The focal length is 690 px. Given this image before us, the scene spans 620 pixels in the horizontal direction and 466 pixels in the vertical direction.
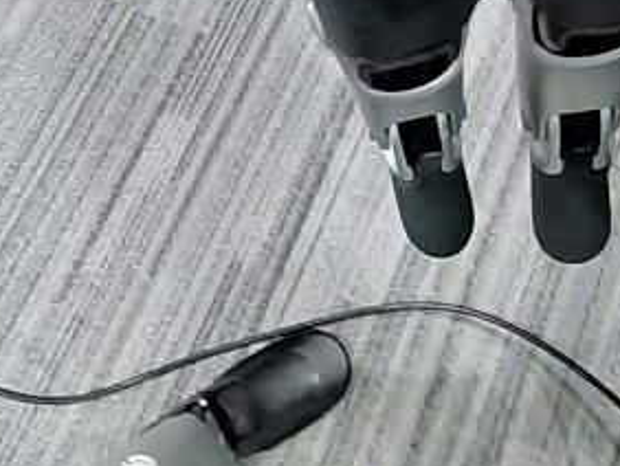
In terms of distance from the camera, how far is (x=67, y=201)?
2.075ft

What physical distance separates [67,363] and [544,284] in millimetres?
402

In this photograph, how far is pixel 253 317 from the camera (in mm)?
591

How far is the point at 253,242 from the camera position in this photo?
609 millimetres

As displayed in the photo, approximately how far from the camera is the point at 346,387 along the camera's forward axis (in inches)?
21.84

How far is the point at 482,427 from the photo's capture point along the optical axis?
21.51 inches

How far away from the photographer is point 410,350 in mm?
568

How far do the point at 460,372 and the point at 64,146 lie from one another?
0.409m

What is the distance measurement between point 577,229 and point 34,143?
594 millimetres

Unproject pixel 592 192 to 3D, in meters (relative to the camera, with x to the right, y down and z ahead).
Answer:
(0.058, -0.009, 0.142)

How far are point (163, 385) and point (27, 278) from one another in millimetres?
162

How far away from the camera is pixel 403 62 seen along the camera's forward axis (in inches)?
3.36

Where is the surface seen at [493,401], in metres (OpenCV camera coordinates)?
(0.142, 0.129, 0.550)

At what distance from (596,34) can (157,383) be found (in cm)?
53.7

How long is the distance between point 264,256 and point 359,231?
3.35 inches

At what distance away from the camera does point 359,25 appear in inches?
2.94

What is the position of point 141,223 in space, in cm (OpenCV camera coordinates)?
(-15.2, -0.9, 62.2)

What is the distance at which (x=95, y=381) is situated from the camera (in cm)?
58.6
